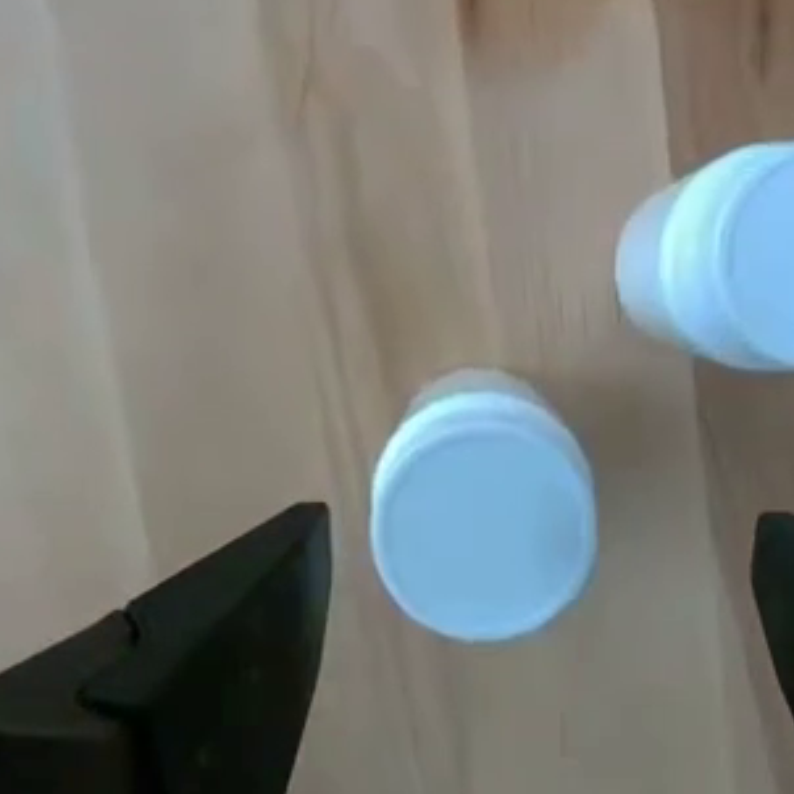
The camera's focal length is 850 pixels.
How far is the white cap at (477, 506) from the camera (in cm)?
13.3
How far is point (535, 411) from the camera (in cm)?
14.9
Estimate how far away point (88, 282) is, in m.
0.196
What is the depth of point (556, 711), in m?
0.209
